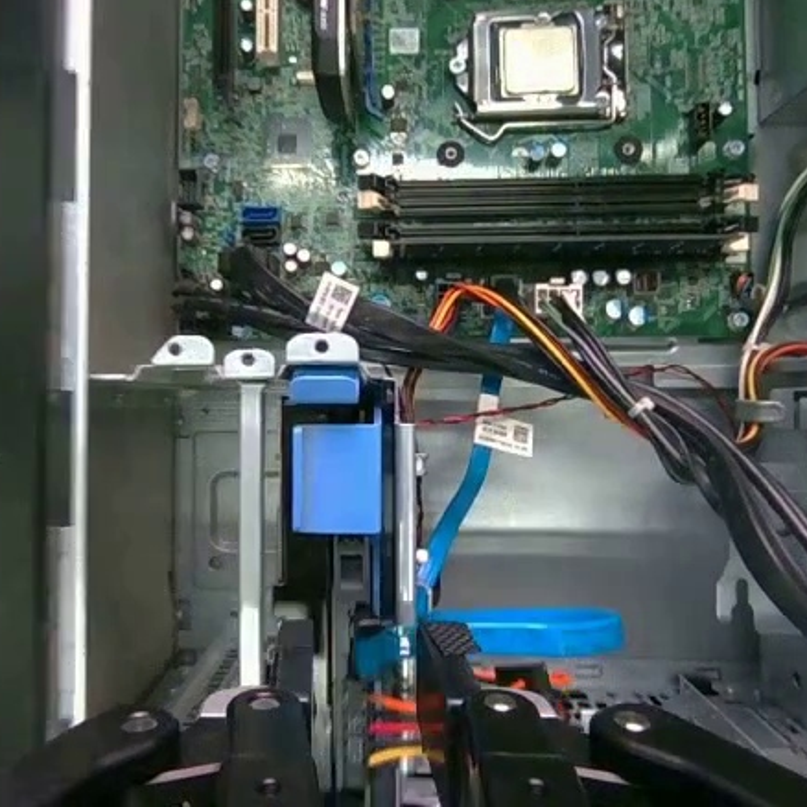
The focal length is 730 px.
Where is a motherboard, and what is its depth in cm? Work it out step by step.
Pixel: (430, 105)
Endpoints: (179, 130), (750, 130)
Apparent size = 750 - 179 = 571 px
Real size ≈ 24.7 cm
Depth = focal length × real size / apparent size = 730 × 24.7 / 571 = 31.6 cm
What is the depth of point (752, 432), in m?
0.28
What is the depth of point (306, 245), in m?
0.32
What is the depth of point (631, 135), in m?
0.31
